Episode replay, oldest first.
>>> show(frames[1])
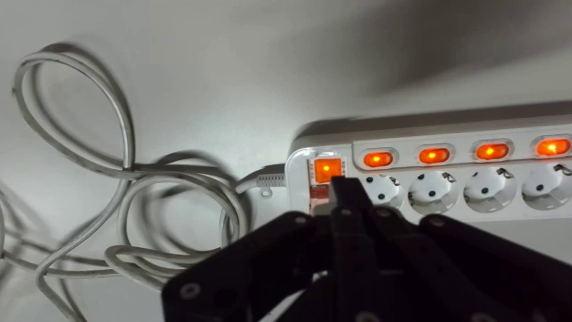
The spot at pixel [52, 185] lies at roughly 34cm from the camera.
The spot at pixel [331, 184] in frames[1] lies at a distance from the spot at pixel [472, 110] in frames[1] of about 18cm.
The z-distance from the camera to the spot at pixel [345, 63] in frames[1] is 27cm.
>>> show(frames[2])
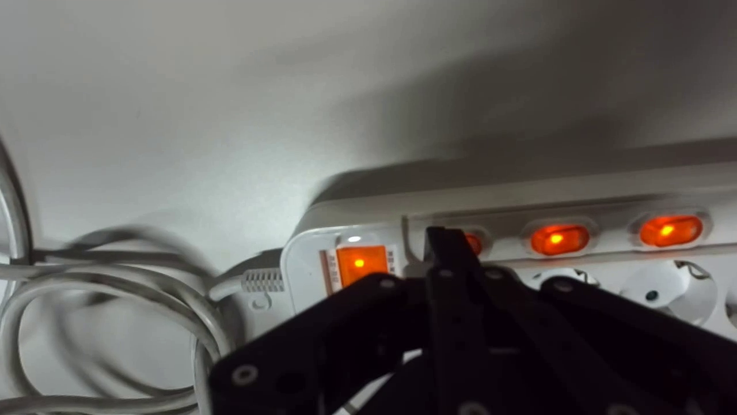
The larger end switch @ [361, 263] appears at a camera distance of 18cm.
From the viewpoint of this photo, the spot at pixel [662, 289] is 19cm away.
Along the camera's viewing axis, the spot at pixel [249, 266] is 23cm out.
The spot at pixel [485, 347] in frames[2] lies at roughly 9cm from the camera.
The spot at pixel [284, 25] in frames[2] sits 19cm from the camera.
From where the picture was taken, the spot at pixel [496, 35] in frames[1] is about 26cm away.
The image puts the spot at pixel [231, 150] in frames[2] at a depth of 21cm.
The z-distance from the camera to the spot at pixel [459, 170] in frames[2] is 20cm.
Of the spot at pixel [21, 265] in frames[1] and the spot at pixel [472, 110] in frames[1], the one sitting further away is the spot at pixel [21, 265] in frames[1].
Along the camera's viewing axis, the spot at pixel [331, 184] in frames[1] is 16cm out.
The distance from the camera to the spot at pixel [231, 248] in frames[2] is 23cm.
